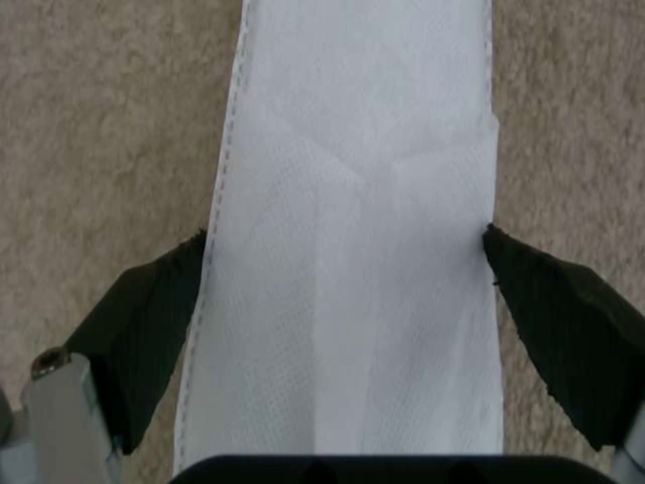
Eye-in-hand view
Judging by eye, point (588, 342) is 8.0cm from the camera.
Between point (57, 197) and point (154, 369), the one more in the foreground is point (154, 369).
Straight-line distance, point (154, 369) to point (177, 64): 8.7cm.
